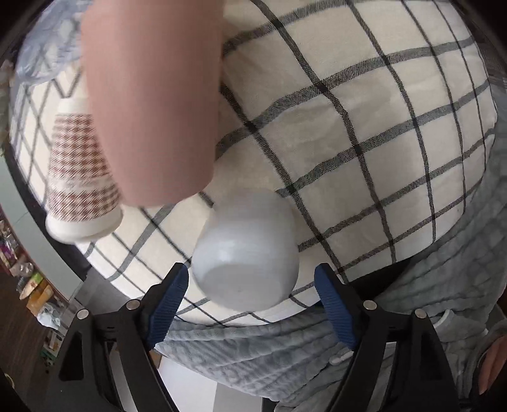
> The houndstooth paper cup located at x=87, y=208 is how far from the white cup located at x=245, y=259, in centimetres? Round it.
11
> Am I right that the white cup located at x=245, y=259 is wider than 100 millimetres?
Nope
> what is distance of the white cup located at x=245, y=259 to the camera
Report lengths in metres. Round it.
0.09
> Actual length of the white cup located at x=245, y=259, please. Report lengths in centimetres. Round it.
8
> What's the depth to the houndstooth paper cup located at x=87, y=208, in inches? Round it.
4
